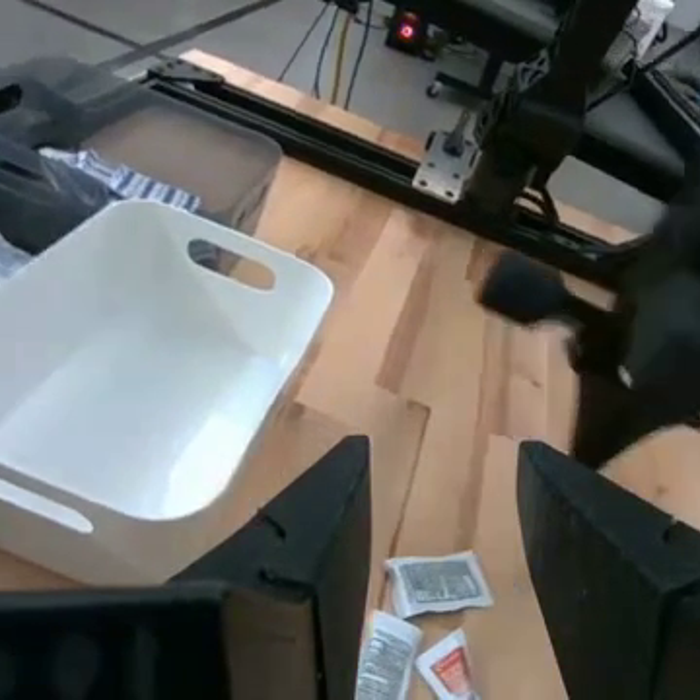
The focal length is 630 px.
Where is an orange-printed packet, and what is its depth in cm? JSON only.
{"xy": [442, 664], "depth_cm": 30.8}
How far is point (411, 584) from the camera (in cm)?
33.3
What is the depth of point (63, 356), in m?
0.36
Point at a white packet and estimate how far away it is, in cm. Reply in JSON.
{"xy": [438, 582], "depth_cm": 33.9}
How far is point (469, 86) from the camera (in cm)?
356.7
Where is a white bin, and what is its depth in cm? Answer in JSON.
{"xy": [84, 395], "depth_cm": 35.2}
